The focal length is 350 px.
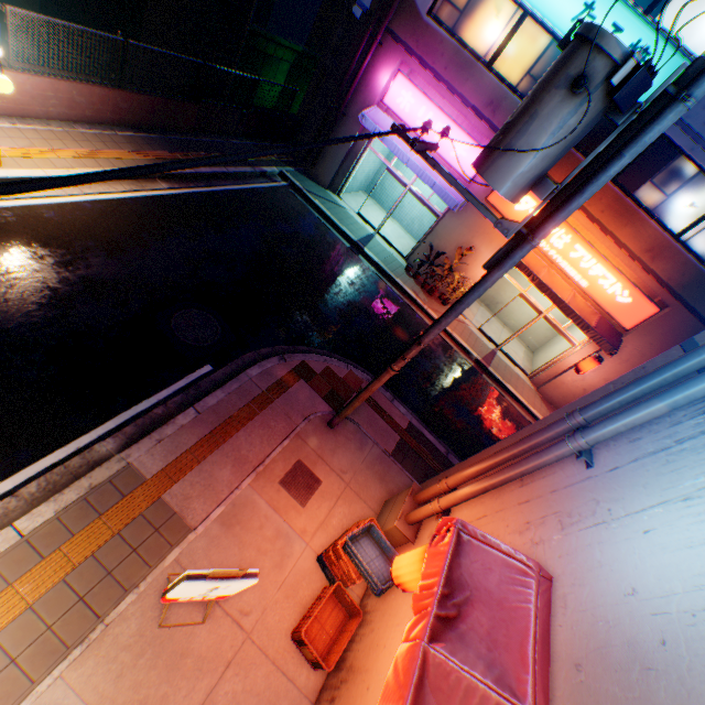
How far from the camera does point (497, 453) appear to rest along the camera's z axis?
552 centimetres

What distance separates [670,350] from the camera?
476 centimetres

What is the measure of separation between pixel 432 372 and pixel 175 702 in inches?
388

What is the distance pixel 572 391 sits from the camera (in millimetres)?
14594

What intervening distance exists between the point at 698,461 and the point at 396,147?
43.8 ft

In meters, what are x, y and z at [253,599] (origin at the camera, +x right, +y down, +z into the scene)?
(-1.48, 3.71, 5.29)

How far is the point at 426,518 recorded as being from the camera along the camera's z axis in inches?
257

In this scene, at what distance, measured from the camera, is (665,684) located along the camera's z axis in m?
2.28

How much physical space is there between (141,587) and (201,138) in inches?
533

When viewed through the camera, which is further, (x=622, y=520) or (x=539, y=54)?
(x=539, y=54)

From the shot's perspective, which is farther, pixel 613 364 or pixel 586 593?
pixel 613 364

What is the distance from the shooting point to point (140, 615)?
178 inches

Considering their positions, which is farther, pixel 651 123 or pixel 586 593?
pixel 651 123

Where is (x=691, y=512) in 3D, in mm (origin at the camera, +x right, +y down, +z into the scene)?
(2845, 1346, 2961)

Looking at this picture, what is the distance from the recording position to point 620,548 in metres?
3.21

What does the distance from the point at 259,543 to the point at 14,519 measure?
10.6 feet

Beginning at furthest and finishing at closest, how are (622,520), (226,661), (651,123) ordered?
(226,661)
(651,123)
(622,520)

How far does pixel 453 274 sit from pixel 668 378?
11.7 metres

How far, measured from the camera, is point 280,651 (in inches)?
200

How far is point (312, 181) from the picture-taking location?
15609mm

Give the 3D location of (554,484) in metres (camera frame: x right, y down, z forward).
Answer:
(2.60, 1.69, 4.54)

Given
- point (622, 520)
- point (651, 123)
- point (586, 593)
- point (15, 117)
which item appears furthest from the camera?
point (15, 117)

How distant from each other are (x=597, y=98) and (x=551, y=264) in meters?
11.1
